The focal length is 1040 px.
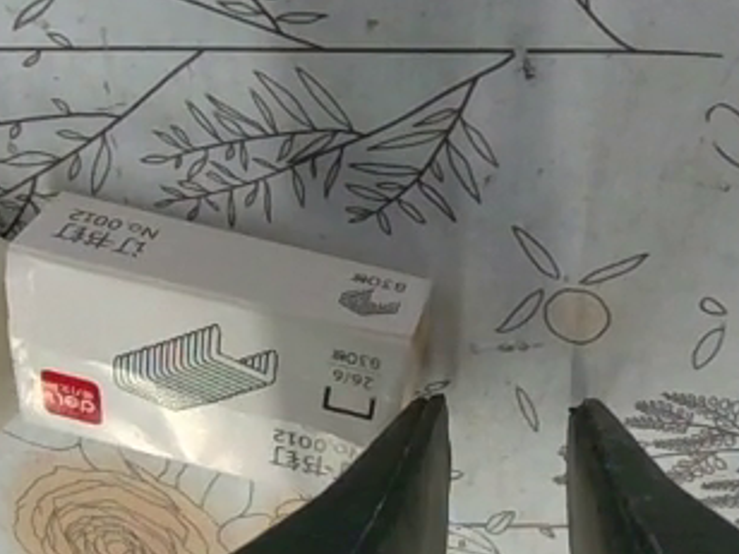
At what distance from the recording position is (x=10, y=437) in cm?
18.3

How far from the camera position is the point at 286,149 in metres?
0.140

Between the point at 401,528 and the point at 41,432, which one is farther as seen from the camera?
the point at 41,432

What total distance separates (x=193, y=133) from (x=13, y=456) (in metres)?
0.076

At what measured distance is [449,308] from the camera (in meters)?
0.148

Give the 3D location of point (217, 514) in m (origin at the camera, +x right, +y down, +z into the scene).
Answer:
(-0.025, 0.041, 0.182)

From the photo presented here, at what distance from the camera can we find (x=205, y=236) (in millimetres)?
146

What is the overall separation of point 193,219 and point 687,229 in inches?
2.69

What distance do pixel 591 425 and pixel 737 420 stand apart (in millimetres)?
32

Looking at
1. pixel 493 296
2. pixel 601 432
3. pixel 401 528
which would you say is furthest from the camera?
pixel 493 296

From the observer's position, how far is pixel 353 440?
14.2 centimetres

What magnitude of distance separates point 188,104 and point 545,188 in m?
0.048

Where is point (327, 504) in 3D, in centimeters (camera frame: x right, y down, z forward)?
(-0.4, 2.2, 10.2)

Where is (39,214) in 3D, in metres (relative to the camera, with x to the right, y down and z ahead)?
(-0.044, -0.008, 0.148)

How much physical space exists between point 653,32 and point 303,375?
0.062 meters

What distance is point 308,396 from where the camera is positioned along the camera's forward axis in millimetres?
141

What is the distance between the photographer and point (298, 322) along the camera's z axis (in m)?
0.136

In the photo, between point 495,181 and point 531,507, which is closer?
point 495,181

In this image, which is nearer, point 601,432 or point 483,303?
point 601,432

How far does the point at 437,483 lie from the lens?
0.442ft

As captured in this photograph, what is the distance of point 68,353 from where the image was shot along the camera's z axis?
0.147 m

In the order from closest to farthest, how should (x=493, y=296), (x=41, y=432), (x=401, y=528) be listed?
(x=401, y=528) → (x=493, y=296) → (x=41, y=432)

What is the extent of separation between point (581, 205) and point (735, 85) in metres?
0.025
